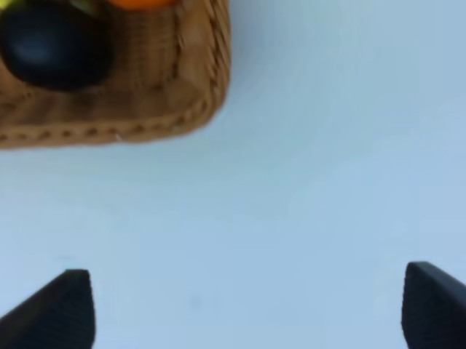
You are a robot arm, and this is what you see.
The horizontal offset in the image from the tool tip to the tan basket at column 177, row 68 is 4.1 cm to the left.
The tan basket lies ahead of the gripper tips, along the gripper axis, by 21.1 cm.
